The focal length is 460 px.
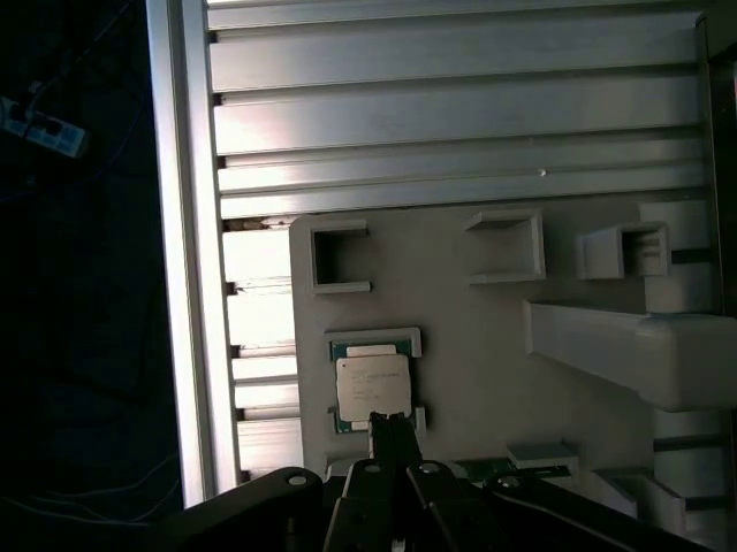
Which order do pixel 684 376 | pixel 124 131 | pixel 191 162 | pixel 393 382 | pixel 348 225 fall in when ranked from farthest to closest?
pixel 124 131
pixel 191 162
pixel 393 382
pixel 348 225
pixel 684 376

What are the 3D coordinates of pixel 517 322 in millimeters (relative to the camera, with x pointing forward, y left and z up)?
(280, -93, -23)

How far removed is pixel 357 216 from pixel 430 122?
0.246 ft

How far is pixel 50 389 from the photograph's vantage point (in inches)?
43.92

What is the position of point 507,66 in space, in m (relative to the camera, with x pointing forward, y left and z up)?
(0.284, -0.089, 0.137)

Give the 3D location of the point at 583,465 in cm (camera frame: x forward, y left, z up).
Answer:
(28.2, -13.5, -11.3)

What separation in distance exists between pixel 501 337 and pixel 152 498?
1153mm

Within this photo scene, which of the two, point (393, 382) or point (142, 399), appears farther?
point (142, 399)

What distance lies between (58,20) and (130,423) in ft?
3.320

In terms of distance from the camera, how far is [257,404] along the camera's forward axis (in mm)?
287

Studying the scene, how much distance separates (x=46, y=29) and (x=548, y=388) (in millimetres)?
1408

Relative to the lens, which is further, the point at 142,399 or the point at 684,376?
the point at 142,399

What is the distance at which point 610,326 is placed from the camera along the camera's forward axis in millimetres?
182

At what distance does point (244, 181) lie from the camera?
0.939ft

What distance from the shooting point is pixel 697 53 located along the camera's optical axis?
0.279 m

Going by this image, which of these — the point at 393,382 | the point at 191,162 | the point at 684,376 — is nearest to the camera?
the point at 684,376

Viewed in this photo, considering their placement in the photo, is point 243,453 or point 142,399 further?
point 142,399

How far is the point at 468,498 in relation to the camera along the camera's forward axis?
0.097m

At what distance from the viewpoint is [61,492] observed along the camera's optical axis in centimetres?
112.7

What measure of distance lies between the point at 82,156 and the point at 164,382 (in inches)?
23.20

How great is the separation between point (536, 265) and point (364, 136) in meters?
0.131

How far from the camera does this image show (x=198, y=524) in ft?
0.289

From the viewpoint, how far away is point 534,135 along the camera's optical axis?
11.25 inches
